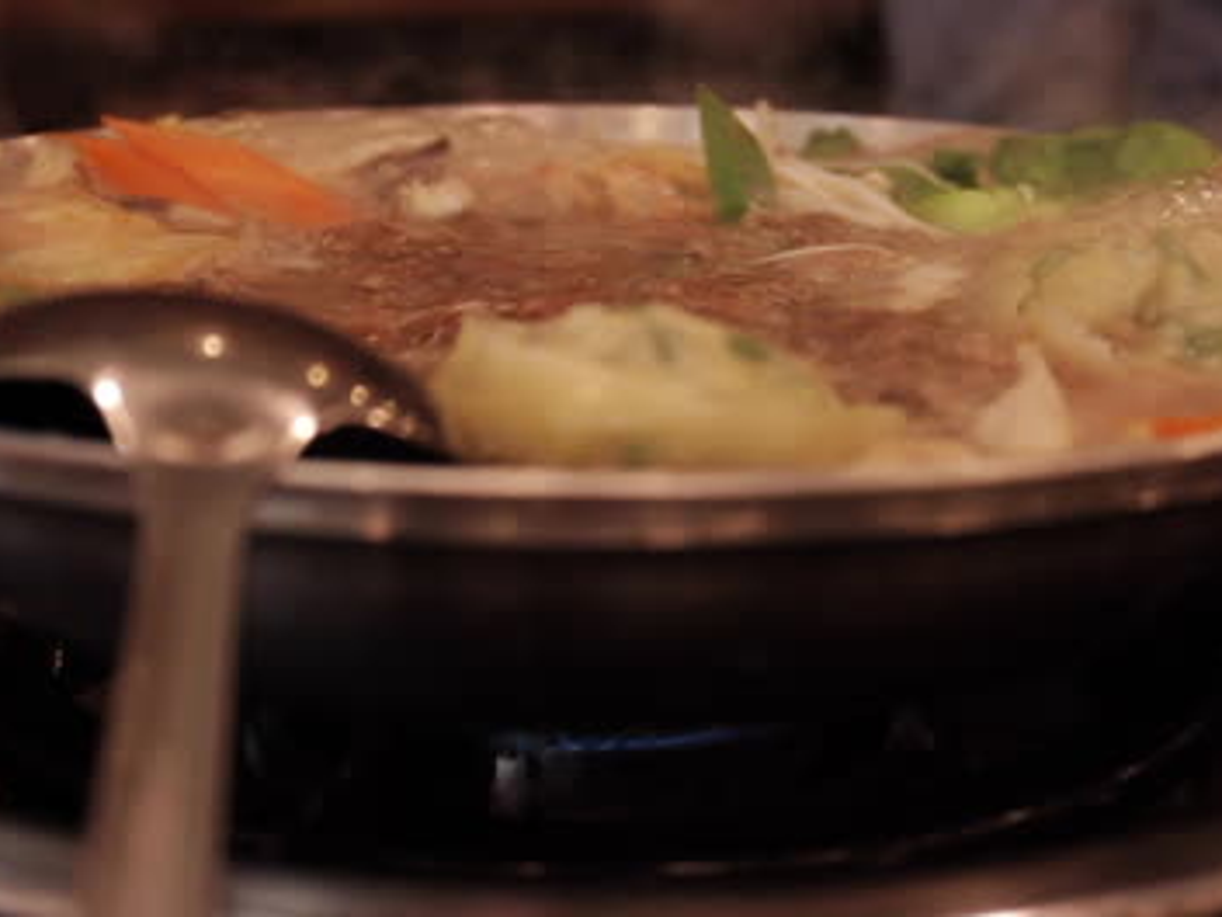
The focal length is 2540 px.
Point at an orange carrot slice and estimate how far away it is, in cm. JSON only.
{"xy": [237, 175], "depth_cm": 46.3}
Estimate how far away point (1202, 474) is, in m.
0.313
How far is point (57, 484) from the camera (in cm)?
30.5
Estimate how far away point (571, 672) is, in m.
0.319
